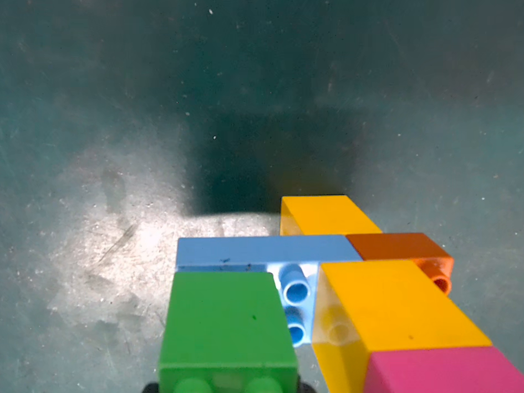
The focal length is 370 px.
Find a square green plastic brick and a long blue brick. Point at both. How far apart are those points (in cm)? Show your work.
Square green plastic brick: pixel (228, 360), depth: about 8.3 cm
Long blue brick: pixel (291, 258), depth: about 12.3 cm
Offset across the image: about 2.6 cm
Depth offset = 12.3 - 8.3 = 4.0 cm
Straight-line distance = sqrt(offset across the image^2 + depth offset^2) = sqrt(2.6^2 + 4.0^2) = 4.8 cm
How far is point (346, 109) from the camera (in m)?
0.16
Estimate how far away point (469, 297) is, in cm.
20.0
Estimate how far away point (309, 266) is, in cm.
12.1
